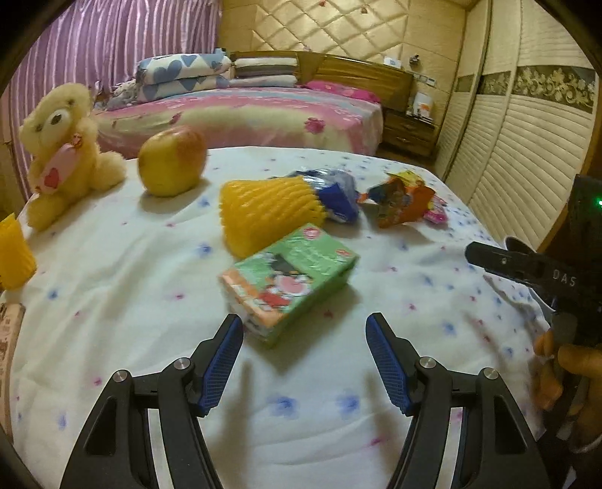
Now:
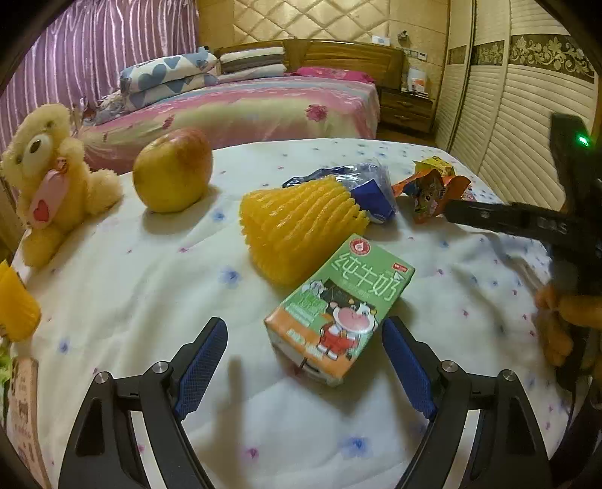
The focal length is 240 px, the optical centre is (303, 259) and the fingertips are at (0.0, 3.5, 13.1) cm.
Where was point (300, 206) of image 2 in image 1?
[263, 194]
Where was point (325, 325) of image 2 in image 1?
[266, 285]
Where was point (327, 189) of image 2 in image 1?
[291, 184]
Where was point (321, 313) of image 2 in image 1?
[265, 276]
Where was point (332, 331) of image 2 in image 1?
[271, 291]
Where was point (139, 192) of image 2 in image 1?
[140, 175]
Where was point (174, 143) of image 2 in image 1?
[175, 136]
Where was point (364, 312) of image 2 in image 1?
[301, 281]
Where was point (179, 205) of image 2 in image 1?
[172, 191]
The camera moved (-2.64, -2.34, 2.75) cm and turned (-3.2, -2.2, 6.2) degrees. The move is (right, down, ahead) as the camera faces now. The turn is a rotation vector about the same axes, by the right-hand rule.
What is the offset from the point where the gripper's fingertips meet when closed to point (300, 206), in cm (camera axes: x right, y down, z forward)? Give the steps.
In image 1: (263, 194)
Lens distortion: small
With the camera's turn undone = (263, 194) rotated by (3.2, 2.2, -6.2) degrees = (264, 184)
Shift in x = 264 - 300 = -36 px
Pixels from centre = 264 - 303 = -39 px
Depth = (focal length × move right - pixels from centre × move ahead) / shift = (240 × (-2.64) - (-39) × 2.75) / (-36) = (-633.6 - (-107.25)) / (-36) = -526.35 / (-36) = 14.6 cm
Right of the camera = (x - centre x) × depth / focal length = (300 - 303) × 14.6 / 240 = -0.2 cm
Down from the camera = (y - centre y) × depth / focal length = (206 - 259) × 14.6 / 240 = -3.2 cm
Offset = (right, down, depth) - fingertips = (-0.2, -3.2, 14.6) - (0.0, 3.5, 13.1) = (-0.2, -6.7, 1.5) cm
Between the fingers? no
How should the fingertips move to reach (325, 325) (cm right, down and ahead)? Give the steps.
In image 1: (266, 285)
Lens distortion: small
With the camera's turn undone = (266, 285) rotated by (3.2, 2.2, -6.2) degrees = (278, 275)
Shift in y = 275 - 325 = -50 px
Pixels from centre = 275 - 259 = 16 px
Depth = (focal length × move down - pixels from centre × move ahead) / shift = (240 × (-2.34) - 16 × 2.75) / (-50) = (-561.6 - 44) / (-50) = -605.6 / (-50) = 12.1 cm
Right of the camera = (x - centre x) × depth / focal length = (325 - 303) × 12.1 / 240 = 1.1 cm
Down from the camera = (y - centre y) × depth / focal length = (325 - 259) × 12.1 / 240 = 3.3 cm
Offset = (right, down, depth) - fingertips = (1.1, 3.3, 12.1) - (0.0, 3.5, 13.1) = (1.1, -0.2, -1.0) cm
Between the fingers? yes
